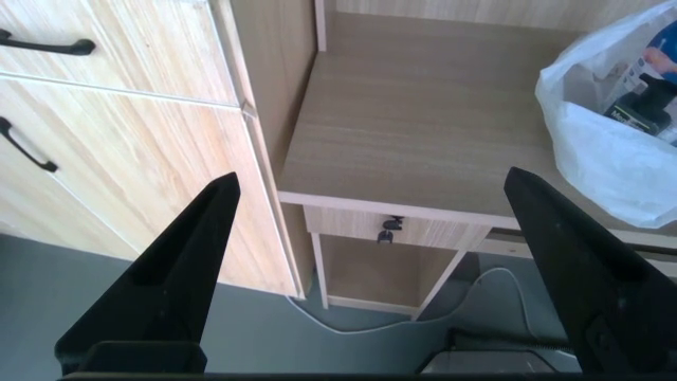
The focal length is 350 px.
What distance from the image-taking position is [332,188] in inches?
19.09

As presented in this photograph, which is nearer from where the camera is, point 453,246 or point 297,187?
point 297,187

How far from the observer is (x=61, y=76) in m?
0.44

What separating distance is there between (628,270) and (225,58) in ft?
1.23

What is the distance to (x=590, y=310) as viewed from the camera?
8.6cm

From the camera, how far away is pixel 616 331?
78mm

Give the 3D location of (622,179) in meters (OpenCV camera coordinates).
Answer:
(0.345, -0.024, 0.415)

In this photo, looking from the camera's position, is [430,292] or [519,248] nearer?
[519,248]

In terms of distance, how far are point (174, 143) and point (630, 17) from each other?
0.67 meters

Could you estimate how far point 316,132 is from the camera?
0.54 meters

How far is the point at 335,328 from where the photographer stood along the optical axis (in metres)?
1.06

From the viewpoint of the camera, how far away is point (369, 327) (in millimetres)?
1064

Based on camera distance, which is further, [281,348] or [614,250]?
[281,348]

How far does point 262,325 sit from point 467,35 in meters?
0.94

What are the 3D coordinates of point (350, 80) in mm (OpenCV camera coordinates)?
(29, -204, 610)

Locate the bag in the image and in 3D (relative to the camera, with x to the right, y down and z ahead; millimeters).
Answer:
(607, 138), at (317, -71, 402)

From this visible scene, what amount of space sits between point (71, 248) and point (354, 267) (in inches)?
39.89

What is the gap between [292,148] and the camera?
526 millimetres
